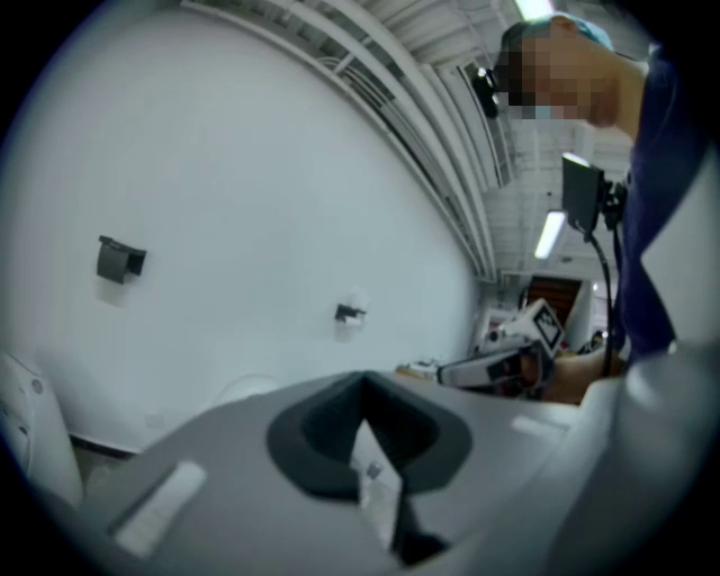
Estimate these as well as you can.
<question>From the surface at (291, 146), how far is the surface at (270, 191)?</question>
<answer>Around 0.294 m</answer>
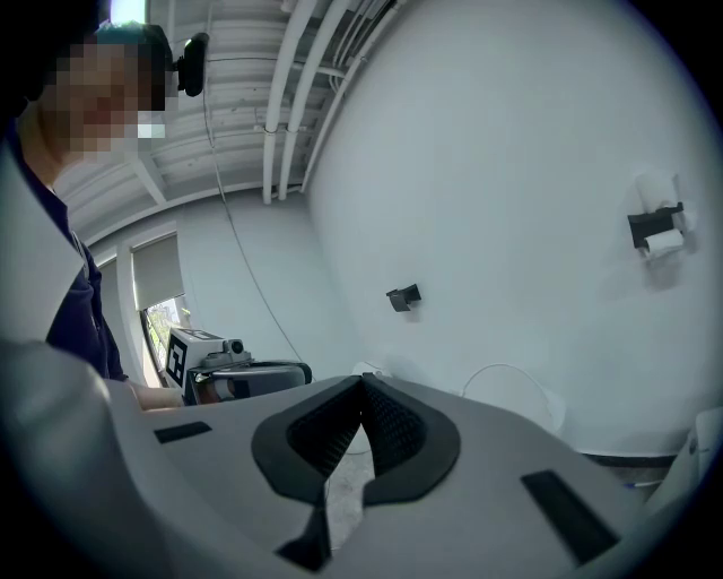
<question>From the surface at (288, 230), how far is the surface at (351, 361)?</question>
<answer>Around 1.662 m</answer>
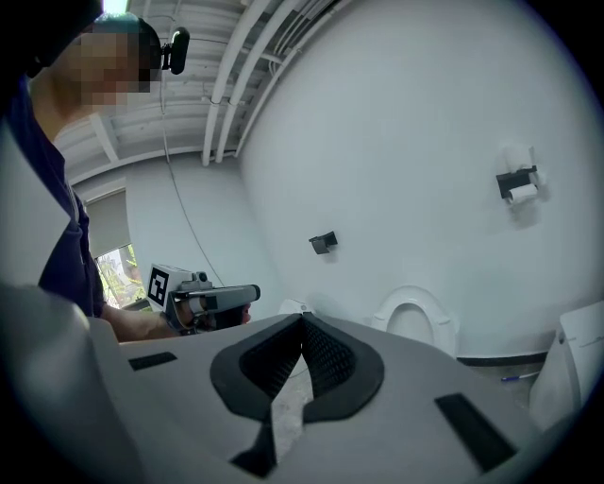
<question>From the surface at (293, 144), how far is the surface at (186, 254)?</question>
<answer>Around 1.552 m</answer>
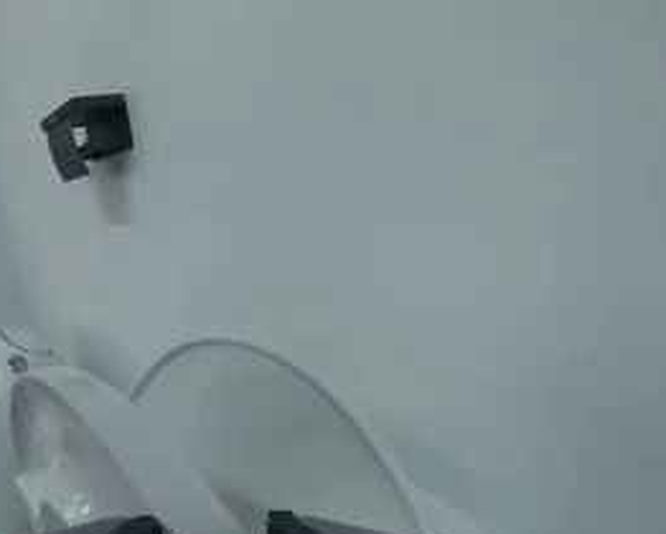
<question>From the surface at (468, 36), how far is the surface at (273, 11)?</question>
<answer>Around 0.227 m</answer>
